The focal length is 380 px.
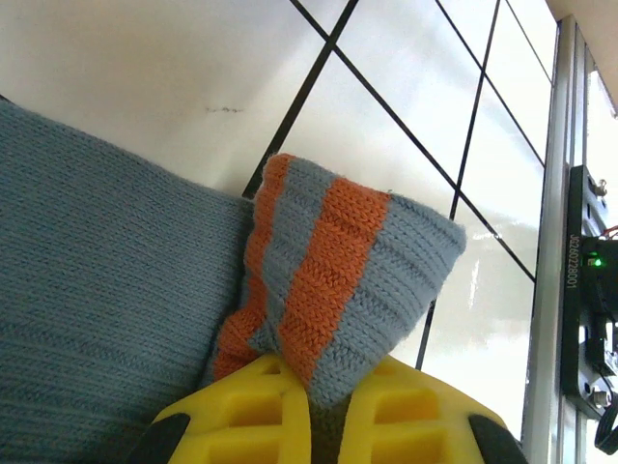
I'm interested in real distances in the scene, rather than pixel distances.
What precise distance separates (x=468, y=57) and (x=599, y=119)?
0.289 metres

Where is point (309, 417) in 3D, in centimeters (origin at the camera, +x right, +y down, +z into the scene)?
(0.0, 3.4, 7.1)

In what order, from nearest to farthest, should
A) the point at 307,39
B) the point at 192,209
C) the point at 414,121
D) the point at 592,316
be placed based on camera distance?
the point at 192,209 < the point at 307,39 < the point at 414,121 < the point at 592,316

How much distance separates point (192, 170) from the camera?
10.9 cm

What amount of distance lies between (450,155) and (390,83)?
5.3cm

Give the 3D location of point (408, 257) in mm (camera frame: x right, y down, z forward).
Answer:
(20, 5, 77)

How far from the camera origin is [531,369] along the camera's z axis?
22.6cm

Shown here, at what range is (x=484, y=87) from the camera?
24.4 cm

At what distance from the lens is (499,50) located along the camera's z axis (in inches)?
10.71

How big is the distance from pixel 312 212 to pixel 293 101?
2.83 inches

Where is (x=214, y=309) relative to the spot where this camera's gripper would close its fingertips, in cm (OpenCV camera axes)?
(-2.6, -1.4, 0.9)

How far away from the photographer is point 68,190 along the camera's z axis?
86mm

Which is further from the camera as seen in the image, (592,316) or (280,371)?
(592,316)

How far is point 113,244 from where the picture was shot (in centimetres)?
9.0

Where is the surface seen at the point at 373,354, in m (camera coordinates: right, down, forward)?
(0.013, 0.024, 0.075)

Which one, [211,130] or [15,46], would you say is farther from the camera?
[211,130]

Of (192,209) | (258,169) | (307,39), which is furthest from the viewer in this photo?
(307,39)

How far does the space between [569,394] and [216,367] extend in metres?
0.258

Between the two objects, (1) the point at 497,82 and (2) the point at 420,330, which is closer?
(2) the point at 420,330

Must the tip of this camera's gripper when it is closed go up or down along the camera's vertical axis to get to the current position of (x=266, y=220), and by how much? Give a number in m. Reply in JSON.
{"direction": "up", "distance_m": 0.037}

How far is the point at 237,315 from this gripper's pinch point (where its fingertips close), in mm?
24

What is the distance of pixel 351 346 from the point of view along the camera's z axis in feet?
0.242

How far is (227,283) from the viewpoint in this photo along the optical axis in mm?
105

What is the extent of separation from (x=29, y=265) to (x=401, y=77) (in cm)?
16.9

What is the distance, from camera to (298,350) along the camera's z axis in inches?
3.00

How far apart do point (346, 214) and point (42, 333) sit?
0.223 ft

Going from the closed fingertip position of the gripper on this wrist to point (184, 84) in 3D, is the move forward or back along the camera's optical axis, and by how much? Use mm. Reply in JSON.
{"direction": "forward", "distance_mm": 18}
